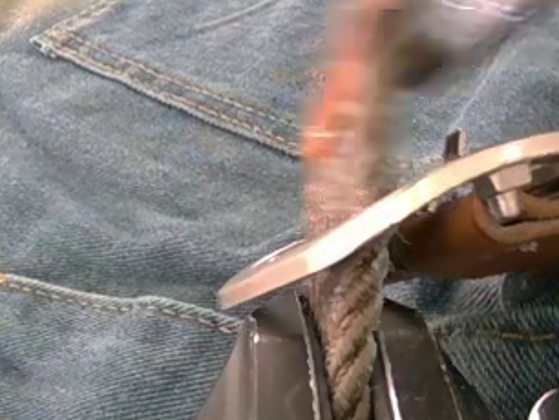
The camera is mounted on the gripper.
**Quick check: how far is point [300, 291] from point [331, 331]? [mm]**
approx. 8 mm

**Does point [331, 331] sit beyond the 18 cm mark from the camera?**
nope

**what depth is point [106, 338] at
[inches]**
approx. 5.3 in

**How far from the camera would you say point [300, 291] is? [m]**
approx. 0.081 m

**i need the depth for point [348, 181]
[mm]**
approx. 79 mm

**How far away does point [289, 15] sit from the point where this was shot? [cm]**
approx. 22.9 cm

